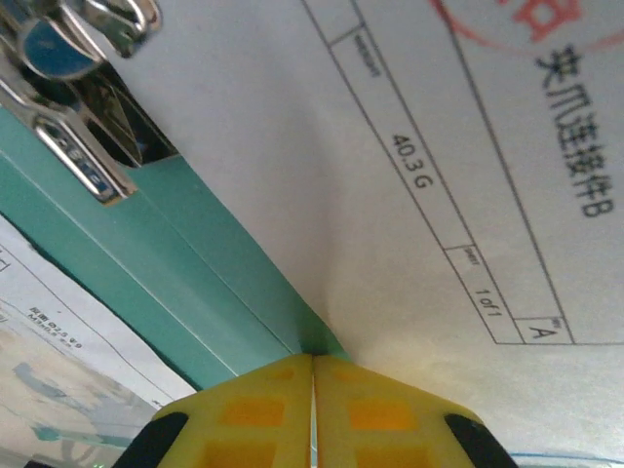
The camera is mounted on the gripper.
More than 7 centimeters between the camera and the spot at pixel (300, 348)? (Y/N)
Y.
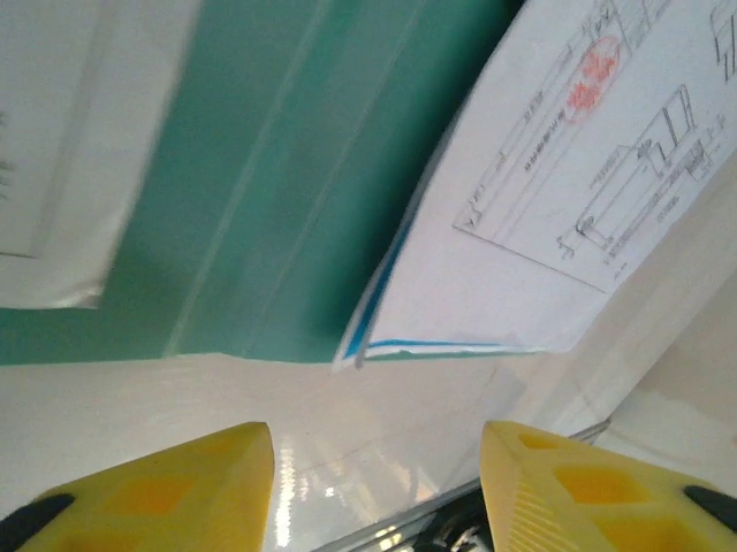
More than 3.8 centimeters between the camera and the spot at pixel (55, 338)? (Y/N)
Y.
